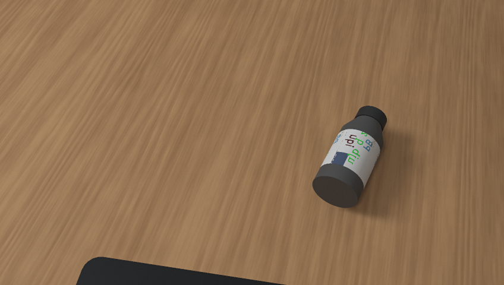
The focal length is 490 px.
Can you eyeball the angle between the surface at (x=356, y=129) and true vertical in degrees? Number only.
76

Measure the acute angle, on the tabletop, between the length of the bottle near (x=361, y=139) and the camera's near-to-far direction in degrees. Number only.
28

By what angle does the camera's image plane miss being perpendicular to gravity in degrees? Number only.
37

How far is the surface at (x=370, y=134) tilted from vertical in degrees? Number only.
68

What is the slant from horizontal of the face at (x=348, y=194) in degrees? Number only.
90

